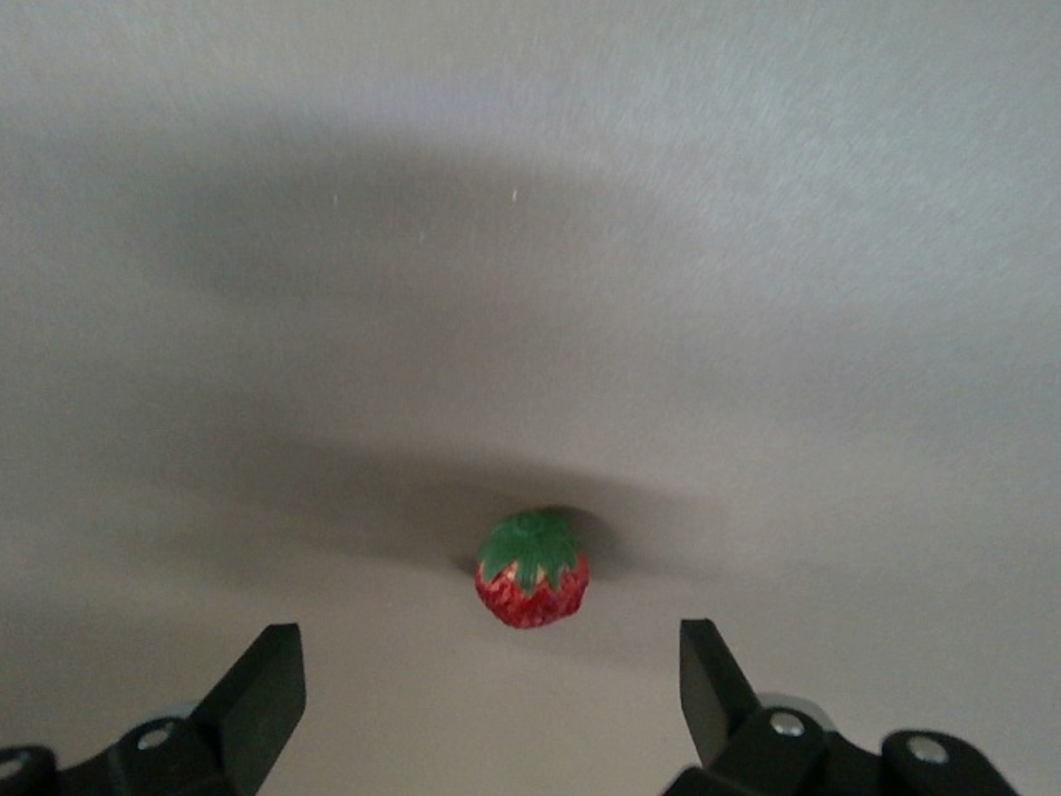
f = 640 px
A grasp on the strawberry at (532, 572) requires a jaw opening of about thirty millimetres.
